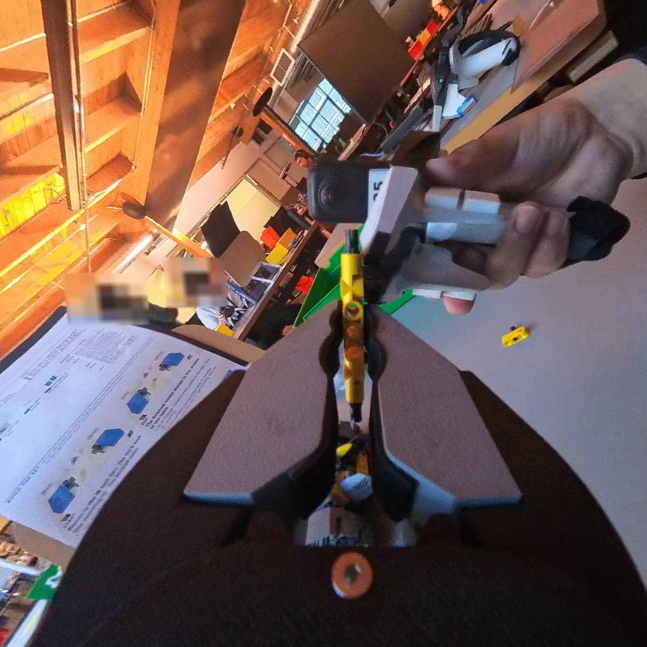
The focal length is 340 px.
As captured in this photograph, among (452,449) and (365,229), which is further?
(365,229)

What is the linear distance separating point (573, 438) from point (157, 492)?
0.244 meters

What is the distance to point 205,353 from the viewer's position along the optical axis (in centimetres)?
56.9

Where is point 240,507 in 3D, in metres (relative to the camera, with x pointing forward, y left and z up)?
(0.063, 0.015, -0.034)

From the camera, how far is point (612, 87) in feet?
0.600

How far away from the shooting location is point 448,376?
89mm

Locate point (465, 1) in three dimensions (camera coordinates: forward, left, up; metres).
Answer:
(3.211, -1.361, 3.007)

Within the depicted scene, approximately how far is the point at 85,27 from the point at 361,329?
5.191 meters

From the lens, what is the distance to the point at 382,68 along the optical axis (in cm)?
131.2

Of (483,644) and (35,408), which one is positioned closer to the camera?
(483,644)

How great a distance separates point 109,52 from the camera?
14.049 feet

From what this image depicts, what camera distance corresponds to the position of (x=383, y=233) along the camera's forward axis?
0.451 feet

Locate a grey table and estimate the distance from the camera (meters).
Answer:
(565, 415), 0.219 meters

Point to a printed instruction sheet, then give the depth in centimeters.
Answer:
(81, 393), 52.5 centimeters

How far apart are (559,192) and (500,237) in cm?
5.3

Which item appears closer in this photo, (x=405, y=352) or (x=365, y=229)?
(x=405, y=352)

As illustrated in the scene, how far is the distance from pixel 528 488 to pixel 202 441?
68 millimetres

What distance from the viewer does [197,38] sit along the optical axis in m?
4.188

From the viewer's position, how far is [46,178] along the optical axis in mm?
4356
